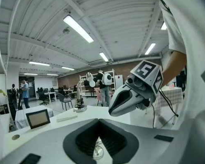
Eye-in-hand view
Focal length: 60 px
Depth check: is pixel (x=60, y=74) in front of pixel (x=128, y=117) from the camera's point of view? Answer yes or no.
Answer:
No.
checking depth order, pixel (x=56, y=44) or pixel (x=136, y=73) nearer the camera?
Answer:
Pixel (x=136, y=73).
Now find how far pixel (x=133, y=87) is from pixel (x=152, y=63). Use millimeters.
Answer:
89 mm.
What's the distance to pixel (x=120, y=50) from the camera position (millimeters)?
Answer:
3604 mm.
